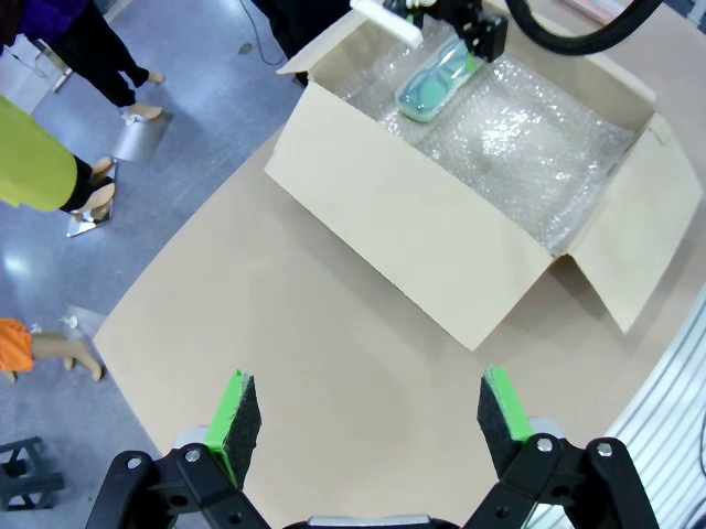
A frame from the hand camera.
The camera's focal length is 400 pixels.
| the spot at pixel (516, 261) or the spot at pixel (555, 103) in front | the spot at pixel (516, 261) |
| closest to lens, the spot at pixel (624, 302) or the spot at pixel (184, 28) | the spot at pixel (624, 302) |
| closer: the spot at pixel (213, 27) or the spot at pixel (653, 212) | the spot at pixel (653, 212) |
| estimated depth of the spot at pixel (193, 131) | 174.5 cm |
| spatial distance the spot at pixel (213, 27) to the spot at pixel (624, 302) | 241.4 cm |
